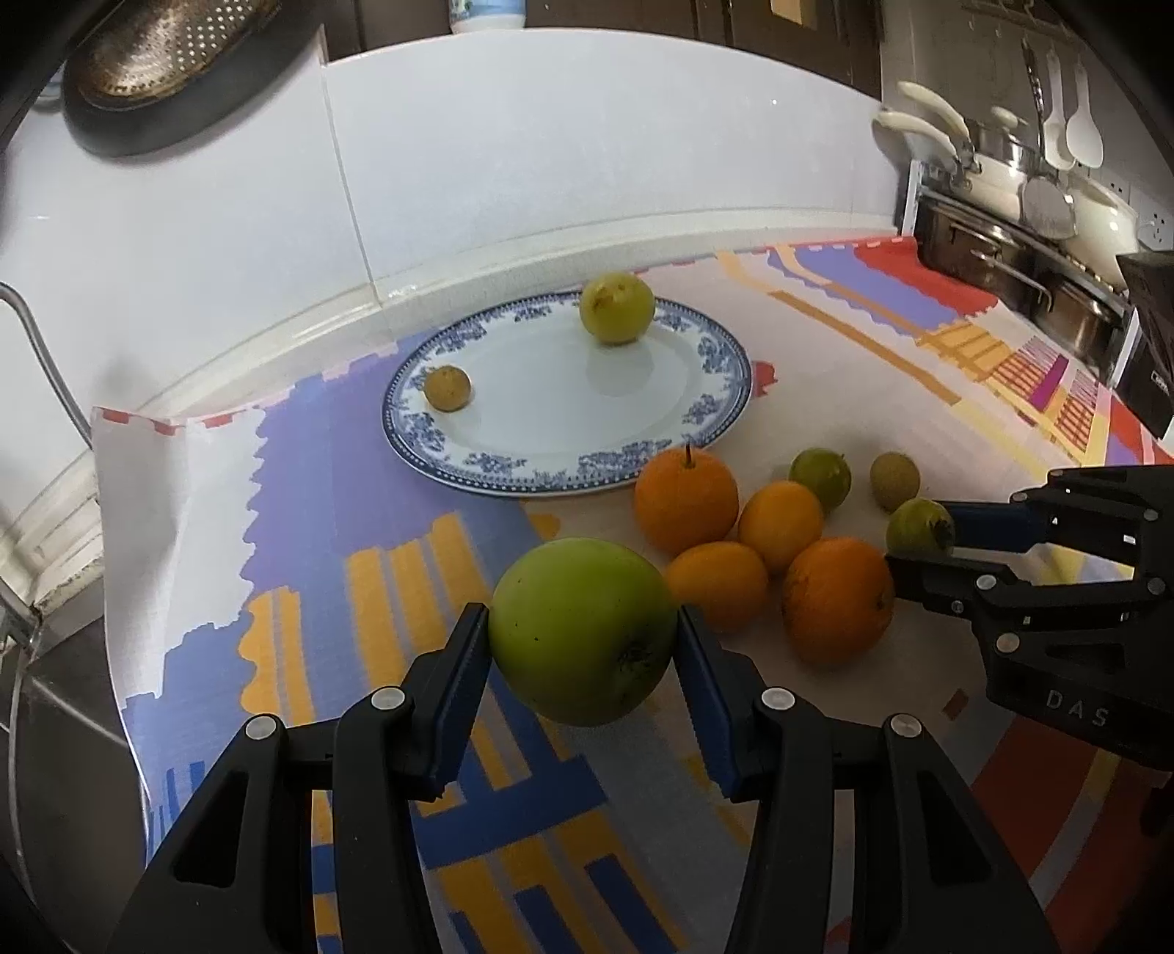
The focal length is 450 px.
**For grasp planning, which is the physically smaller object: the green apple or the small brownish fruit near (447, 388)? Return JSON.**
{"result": "small brownish fruit"}

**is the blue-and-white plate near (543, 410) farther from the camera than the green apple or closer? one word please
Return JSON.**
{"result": "farther"}

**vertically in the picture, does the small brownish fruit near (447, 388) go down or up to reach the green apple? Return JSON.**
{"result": "down"}

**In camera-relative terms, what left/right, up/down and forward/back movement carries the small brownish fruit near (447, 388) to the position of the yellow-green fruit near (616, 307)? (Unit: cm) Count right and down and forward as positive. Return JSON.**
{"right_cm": 9.6, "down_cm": -5.6, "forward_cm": 2.0}

